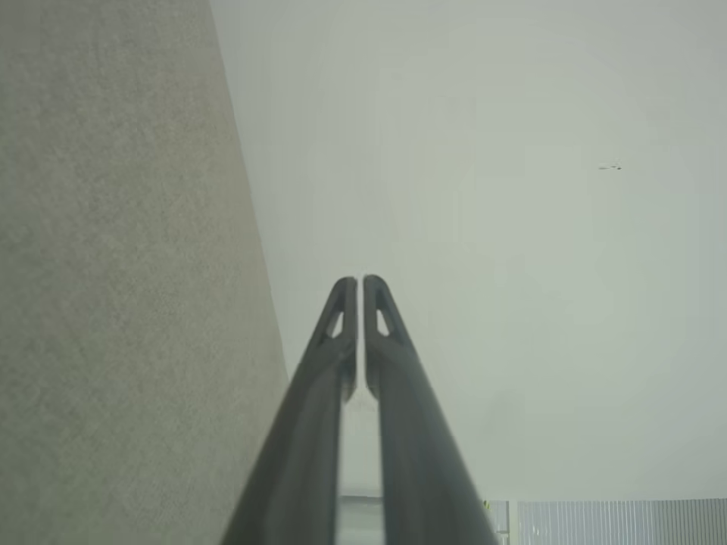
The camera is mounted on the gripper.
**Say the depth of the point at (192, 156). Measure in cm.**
23.8

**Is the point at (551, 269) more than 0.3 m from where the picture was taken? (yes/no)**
yes

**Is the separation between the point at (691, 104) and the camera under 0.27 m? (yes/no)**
no

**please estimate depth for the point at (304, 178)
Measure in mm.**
592

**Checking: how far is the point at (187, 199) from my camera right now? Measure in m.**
0.234

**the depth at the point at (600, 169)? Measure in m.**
0.537

